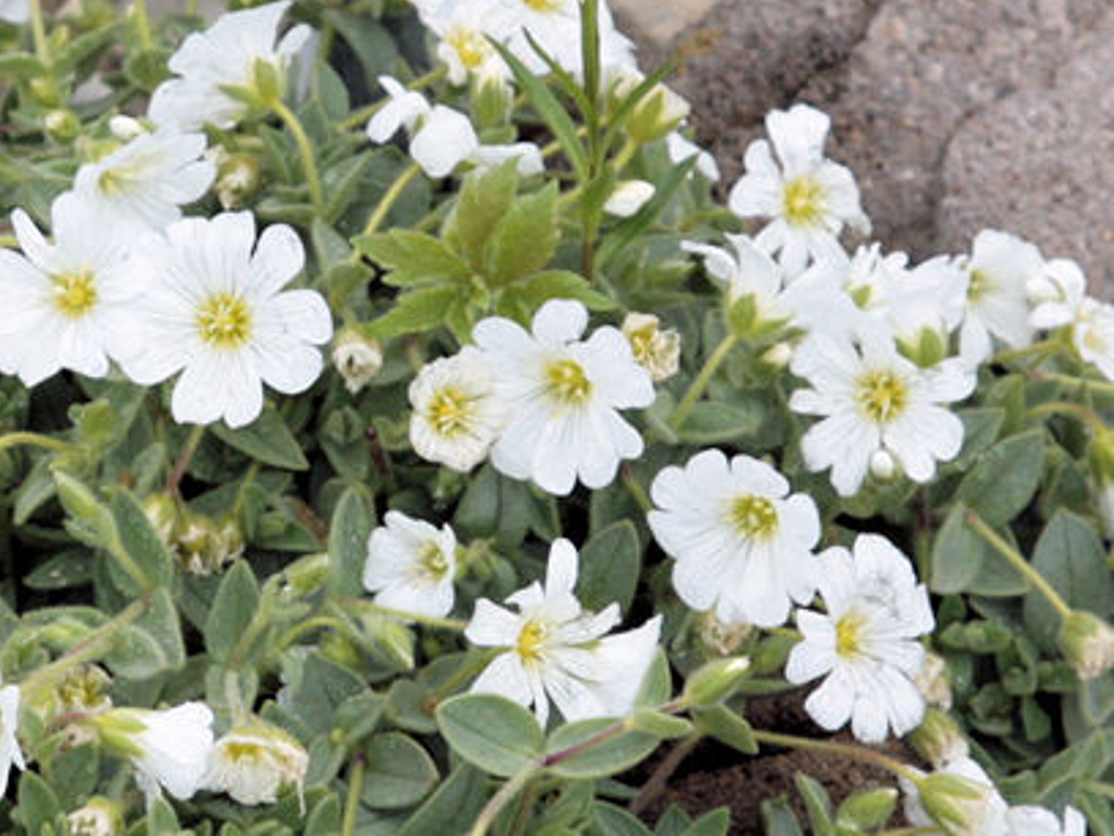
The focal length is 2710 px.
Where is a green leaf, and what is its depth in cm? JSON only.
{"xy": [413, 258], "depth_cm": 32.3}
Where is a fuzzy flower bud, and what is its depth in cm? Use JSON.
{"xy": [255, 763], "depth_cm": 29.4}
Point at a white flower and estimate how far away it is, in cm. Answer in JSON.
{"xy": [227, 318], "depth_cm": 31.4}
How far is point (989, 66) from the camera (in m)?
0.417
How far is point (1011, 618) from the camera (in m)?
0.349
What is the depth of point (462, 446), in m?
0.315
